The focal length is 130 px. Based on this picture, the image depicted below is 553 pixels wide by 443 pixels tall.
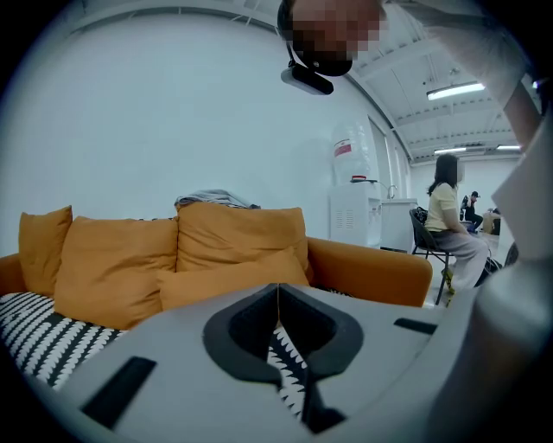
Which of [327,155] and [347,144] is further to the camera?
[327,155]

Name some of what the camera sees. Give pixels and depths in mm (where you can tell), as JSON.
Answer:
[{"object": "cushions", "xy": [122, 260]}, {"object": "sofa", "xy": [371, 269], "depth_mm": 293}]

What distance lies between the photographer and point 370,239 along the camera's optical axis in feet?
2.382

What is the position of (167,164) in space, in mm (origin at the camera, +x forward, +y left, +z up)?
(433, 481, 244)

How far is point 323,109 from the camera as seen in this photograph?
0.894 meters

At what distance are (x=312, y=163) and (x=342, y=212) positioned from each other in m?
0.388

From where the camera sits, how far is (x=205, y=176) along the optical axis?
52.2 cm

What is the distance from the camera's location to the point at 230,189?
0.580m

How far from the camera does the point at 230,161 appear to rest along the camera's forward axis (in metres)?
0.574

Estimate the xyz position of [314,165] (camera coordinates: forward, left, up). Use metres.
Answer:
(0.842, -0.242, 0.385)

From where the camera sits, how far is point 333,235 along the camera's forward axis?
89.0 centimetres

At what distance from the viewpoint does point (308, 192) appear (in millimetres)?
822

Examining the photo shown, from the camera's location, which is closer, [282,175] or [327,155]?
[282,175]

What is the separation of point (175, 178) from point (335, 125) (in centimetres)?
128.5

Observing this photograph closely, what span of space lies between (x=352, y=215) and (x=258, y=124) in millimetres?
788

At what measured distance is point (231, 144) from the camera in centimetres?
57.1

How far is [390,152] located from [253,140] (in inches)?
117.86

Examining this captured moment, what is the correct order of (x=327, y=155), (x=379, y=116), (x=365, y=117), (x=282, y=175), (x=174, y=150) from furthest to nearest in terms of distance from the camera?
(x=379, y=116)
(x=365, y=117)
(x=327, y=155)
(x=282, y=175)
(x=174, y=150)
